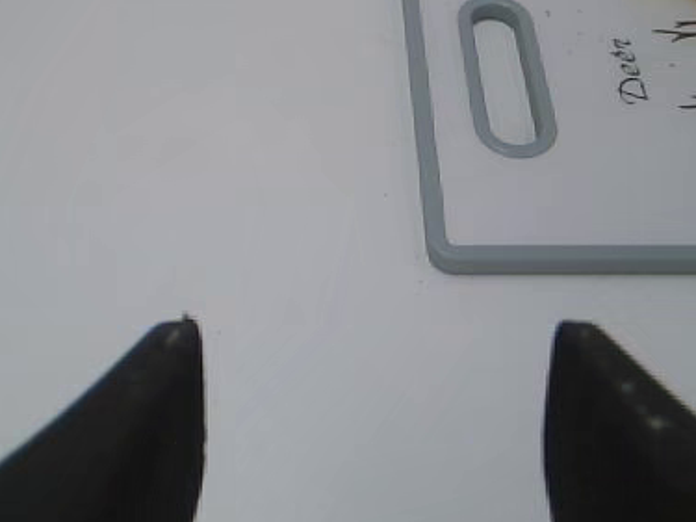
My fingers vs the cutting board located at (611, 125): how far apart, left to right? Round it.
=> 12 centimetres right
Would moving the gripper 19 centimetres in its pointing direction leave it still before the cutting board located at (611, 125)?
=> yes
